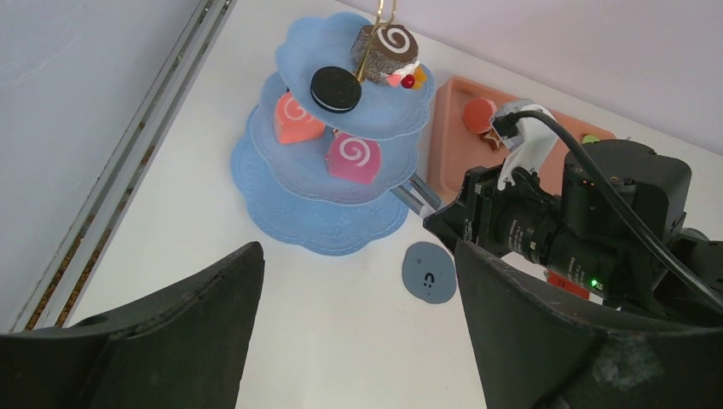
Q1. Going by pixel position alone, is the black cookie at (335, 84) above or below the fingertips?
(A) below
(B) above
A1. (B) above

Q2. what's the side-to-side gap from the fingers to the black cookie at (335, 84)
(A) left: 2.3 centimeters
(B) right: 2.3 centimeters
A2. (A) left: 2.3 centimeters

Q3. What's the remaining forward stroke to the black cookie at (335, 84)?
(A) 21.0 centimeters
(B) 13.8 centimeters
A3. (A) 21.0 centimeters

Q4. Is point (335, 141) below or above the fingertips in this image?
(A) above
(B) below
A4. (A) above

